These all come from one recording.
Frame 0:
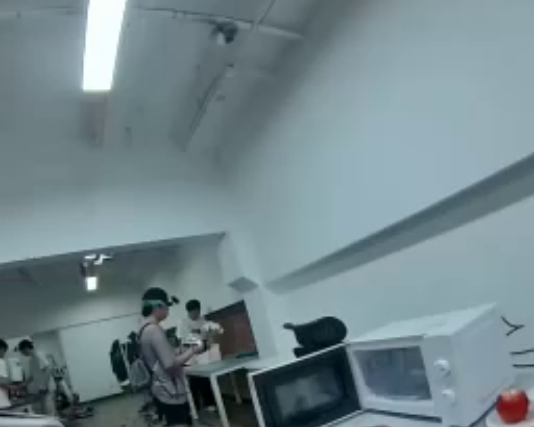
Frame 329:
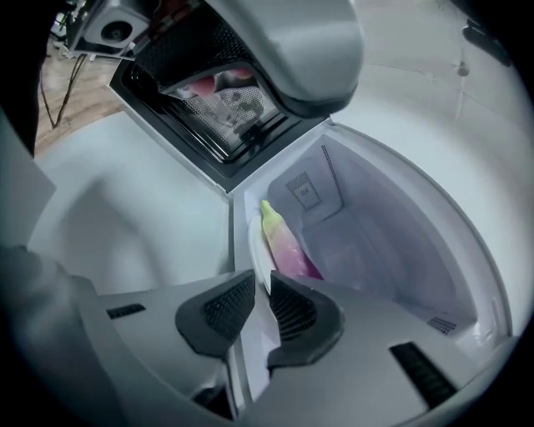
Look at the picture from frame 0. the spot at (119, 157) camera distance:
3.20 m
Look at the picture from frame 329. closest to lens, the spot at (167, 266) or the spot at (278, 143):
the spot at (167, 266)
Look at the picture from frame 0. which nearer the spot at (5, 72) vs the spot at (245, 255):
the spot at (5, 72)
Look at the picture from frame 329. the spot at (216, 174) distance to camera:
0.23 m
